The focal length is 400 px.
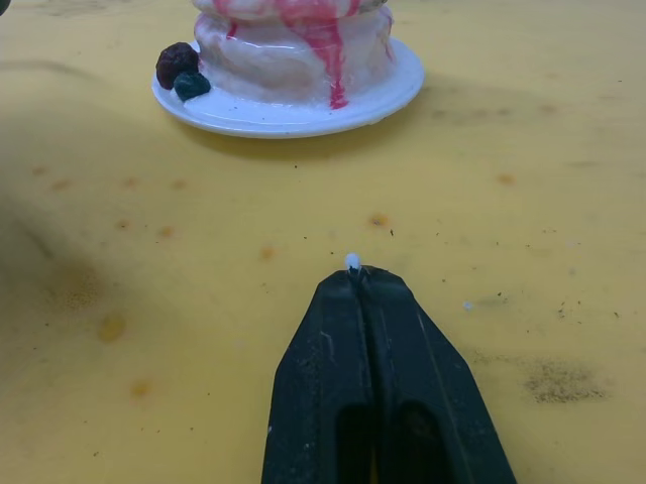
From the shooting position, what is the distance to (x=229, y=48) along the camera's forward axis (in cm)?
14.4

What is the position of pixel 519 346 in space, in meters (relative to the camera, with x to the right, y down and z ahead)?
(0.047, 0.026, 0.093)

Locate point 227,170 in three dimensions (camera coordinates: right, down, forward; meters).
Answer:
(-0.035, -0.025, 0.145)

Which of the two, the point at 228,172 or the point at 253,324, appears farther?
the point at 228,172

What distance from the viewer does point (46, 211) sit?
0.424 ft

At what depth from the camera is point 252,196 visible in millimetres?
135

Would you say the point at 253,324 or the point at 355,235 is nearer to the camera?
the point at 253,324

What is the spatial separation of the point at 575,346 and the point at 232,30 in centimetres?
14.7

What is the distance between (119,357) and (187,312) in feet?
0.06

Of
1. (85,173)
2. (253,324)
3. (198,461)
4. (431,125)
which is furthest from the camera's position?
(431,125)

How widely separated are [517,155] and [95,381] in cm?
15.4

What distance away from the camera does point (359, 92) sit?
0.15 metres

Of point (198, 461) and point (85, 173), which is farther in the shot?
point (85, 173)

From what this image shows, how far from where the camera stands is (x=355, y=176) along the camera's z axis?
141 mm

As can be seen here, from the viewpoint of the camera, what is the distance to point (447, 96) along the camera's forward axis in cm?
18.3

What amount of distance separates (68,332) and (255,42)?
11.1 cm

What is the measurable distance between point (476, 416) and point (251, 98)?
0.13m

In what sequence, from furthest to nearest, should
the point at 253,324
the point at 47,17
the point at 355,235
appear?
the point at 47,17 > the point at 355,235 > the point at 253,324

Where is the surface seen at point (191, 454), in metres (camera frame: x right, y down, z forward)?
(-0.026, 0.043, 0.078)

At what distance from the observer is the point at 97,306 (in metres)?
0.10

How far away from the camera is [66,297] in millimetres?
106

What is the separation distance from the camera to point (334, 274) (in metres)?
0.09

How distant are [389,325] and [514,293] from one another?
50mm
